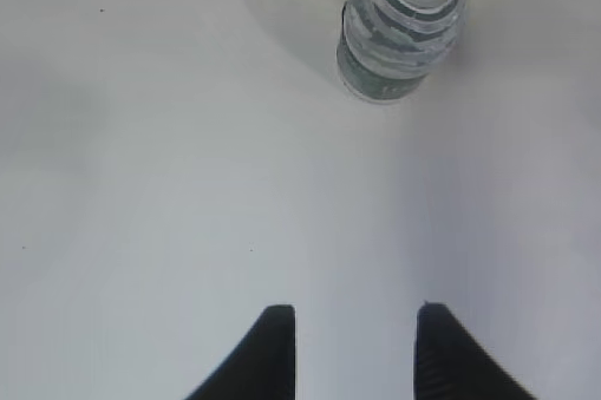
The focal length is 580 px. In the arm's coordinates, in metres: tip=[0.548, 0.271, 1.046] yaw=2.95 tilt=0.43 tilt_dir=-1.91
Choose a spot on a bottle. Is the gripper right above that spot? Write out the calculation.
Bottle: pixel (403, 18)
Spot straight below the gripper: (321, 268)
Error right in the picture ≈ 0.031 m
Error up in the picture ≈ 0.122 m
Picture right, in the arm's axes = (cos(yaw), sin(yaw)) = (cos(2.95), sin(2.95)) = (-0.982, 0.190)
Picture up, in the arm's axes = (-sin(yaw), cos(yaw)) = (-0.190, -0.982)
Move = error right × picture right + error up × picture up = 0.031 × (-0.982, 0.190) + 0.122 × (-0.190, -0.982) = (-0.054, -0.114) m
Goal = tip + move = (0.548, 0.271) + (-0.054, -0.114) = (0.494, 0.157) m
Length of the move = √((-0.054)² + (-0.114)²) = 0.126 m
Lined up (within 0.02 m)? 0.126 ≥ 0.02, so no
